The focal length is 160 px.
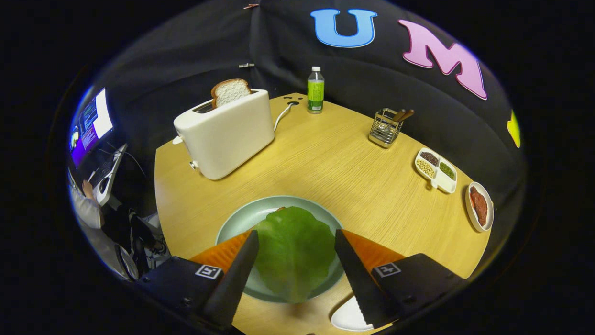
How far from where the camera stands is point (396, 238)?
0.205 m

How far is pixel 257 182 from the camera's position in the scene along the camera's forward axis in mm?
318

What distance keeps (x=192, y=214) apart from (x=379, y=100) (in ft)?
2.362

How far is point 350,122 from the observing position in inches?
20.39

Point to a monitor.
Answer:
[92,125]

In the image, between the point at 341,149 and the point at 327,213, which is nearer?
the point at 327,213

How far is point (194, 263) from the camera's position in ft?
0.209

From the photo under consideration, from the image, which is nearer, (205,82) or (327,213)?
(327,213)

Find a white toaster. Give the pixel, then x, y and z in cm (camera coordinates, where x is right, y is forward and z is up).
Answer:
[227, 135], at (-13.5, 27.7, 7.1)

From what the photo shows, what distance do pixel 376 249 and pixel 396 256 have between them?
0.020 metres

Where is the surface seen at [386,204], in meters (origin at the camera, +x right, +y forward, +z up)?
(0.174, 0.262, -0.080)

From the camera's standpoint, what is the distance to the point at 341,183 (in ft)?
1.024

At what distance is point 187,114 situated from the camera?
0.245 m

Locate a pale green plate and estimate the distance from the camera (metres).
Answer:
(235, 223), 0.219 metres

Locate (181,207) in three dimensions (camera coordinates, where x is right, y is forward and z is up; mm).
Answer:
(-252, 261, -96)

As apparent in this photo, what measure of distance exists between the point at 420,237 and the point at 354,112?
572 millimetres

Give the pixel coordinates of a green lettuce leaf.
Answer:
(295,249)

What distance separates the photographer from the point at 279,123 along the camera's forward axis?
1.646 feet

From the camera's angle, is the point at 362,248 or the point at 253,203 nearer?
the point at 362,248

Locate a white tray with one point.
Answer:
(347, 317)

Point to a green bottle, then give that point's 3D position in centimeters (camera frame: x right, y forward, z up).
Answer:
(315, 89), at (6.2, 48.5, 31.6)

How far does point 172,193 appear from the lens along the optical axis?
0.287 metres

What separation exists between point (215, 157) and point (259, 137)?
0.392ft
